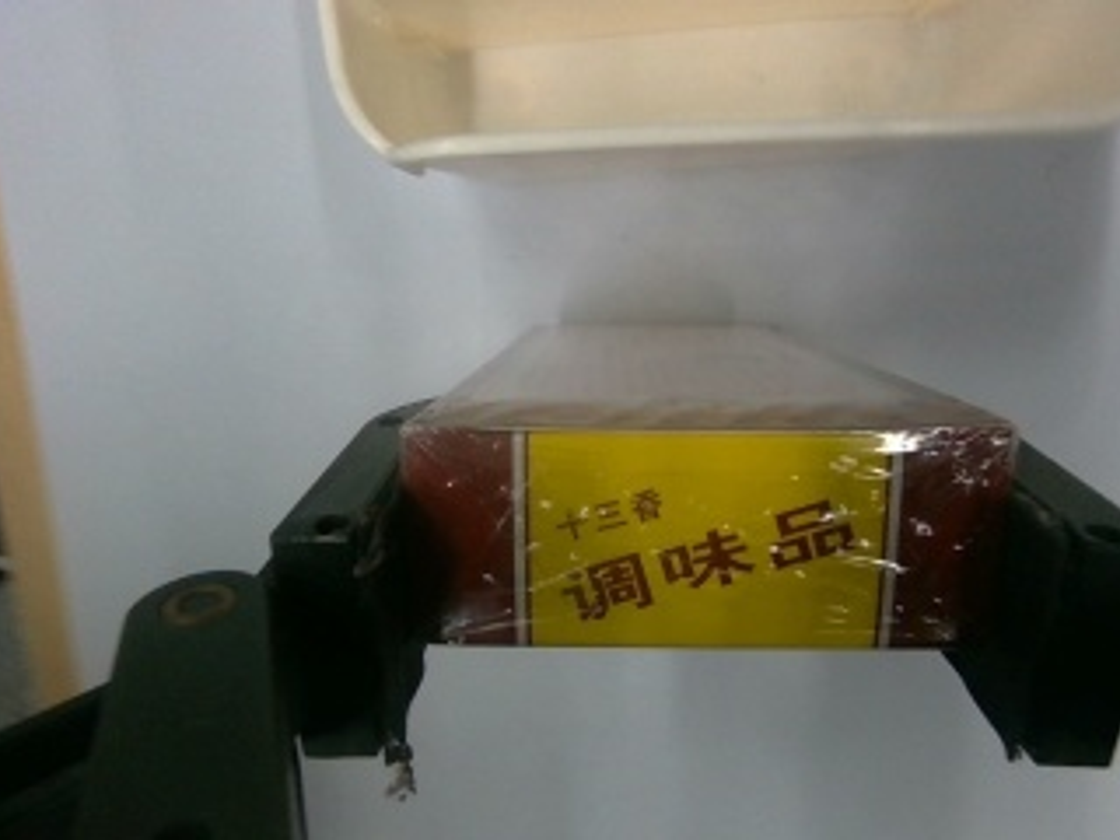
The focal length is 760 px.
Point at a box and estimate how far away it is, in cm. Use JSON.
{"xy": [687, 484], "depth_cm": 6.5}
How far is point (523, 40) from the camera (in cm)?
19.3
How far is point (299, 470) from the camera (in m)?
0.22
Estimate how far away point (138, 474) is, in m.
0.22
